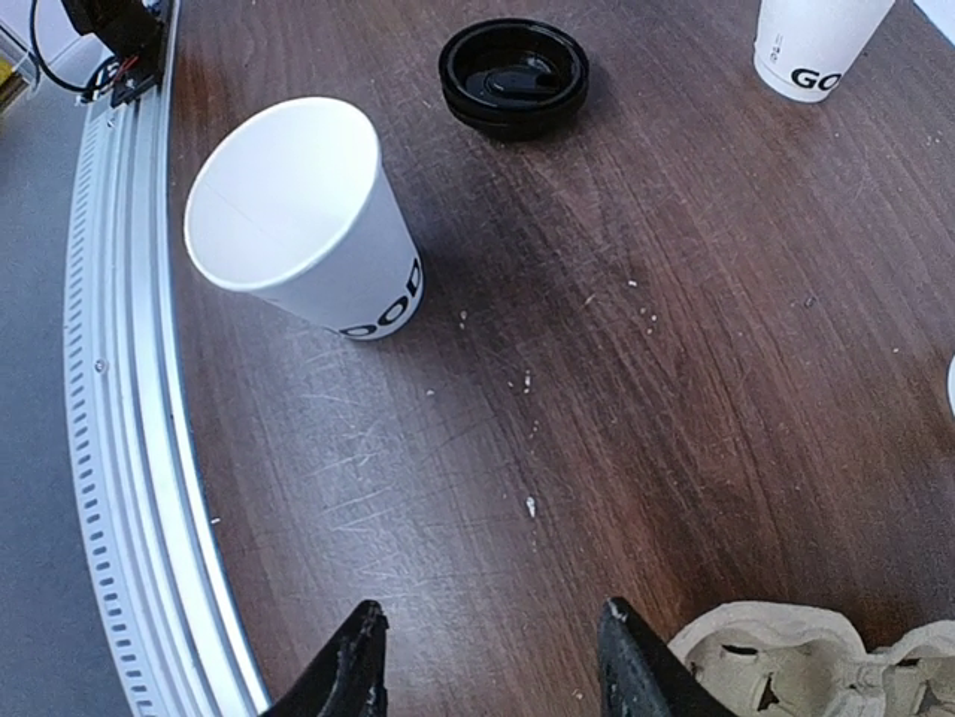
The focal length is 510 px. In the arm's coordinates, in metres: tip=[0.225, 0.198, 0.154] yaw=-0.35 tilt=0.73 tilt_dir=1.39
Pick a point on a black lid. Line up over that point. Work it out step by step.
Black lid: at (515, 75)
Where the gripper would land: (536, 558)
Offset right in the image ≈ 0.002 m
Offset up in the image ≈ 0.275 m
Image right, in the arm's axes = (cos(yaw), sin(yaw)) = (cos(-0.35), sin(-0.35)) = (0.939, -0.343)
Image up, in the arm's axes = (-sin(yaw), cos(yaw)) = (0.343, 0.939)
Move = offset right × image right + offset up × image up = 0.002 × (0.939, -0.343) + 0.275 × (0.343, 0.939) = (0.096, 0.258) m
Goal = tip + move = (0.225, 0.198) + (0.096, 0.258) = (0.321, 0.456) m
Length of the move = √(0.096² + 0.258²) = 0.275 m
Lined up already (within 0.02 m)? 0.275 ≥ 0.02, so no
